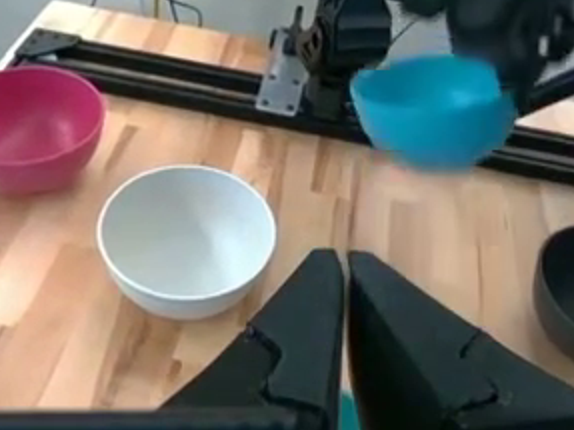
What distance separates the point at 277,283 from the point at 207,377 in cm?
54.8

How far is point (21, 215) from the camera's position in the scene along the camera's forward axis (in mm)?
624

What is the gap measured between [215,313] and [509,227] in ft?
1.145

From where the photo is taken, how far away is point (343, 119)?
0.761 metres

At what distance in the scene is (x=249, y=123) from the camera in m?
0.764

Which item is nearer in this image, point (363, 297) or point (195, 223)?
point (363, 297)

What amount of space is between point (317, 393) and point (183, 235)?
55.4 centimetres

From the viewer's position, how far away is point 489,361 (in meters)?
0.069

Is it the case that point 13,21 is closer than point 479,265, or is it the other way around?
point 479,265

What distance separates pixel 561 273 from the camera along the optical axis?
617 mm

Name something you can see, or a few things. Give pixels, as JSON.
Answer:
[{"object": "blue bowl", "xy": [433, 107]}]

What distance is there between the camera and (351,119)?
2.501 feet

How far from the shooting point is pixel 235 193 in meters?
0.593

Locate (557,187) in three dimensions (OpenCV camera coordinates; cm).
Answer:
(31.7, -3.3, 75.9)

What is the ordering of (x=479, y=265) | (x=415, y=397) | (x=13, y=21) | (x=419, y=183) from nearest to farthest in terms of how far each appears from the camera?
(x=415, y=397) → (x=479, y=265) → (x=419, y=183) → (x=13, y=21)

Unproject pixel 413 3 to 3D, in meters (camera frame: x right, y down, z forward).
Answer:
(0.097, -0.164, 0.490)

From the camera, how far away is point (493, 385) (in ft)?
0.208

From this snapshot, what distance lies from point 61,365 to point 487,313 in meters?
0.381
